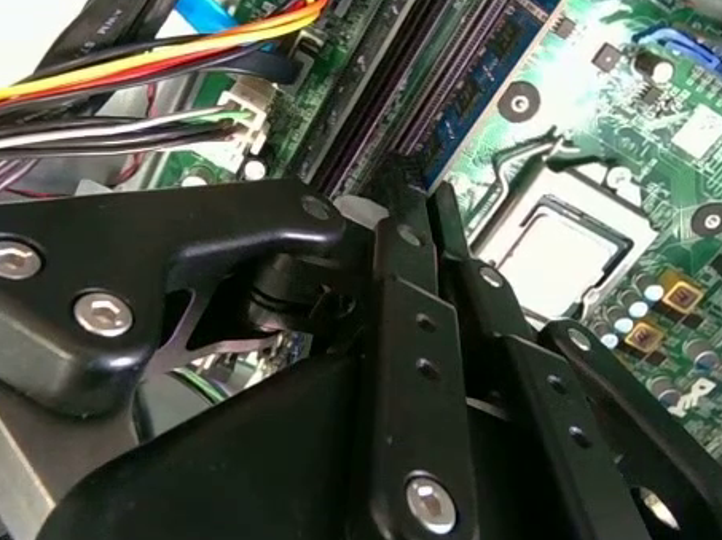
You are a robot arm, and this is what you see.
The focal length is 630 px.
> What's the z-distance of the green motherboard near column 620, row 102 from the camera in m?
0.177
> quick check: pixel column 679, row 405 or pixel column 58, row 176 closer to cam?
pixel column 58, row 176
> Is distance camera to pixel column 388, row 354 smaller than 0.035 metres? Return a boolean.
false
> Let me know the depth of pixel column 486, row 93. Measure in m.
0.164
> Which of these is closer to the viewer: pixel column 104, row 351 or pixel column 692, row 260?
pixel column 104, row 351
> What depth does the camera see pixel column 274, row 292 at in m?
0.113
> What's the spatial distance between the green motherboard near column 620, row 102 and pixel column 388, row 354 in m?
0.129
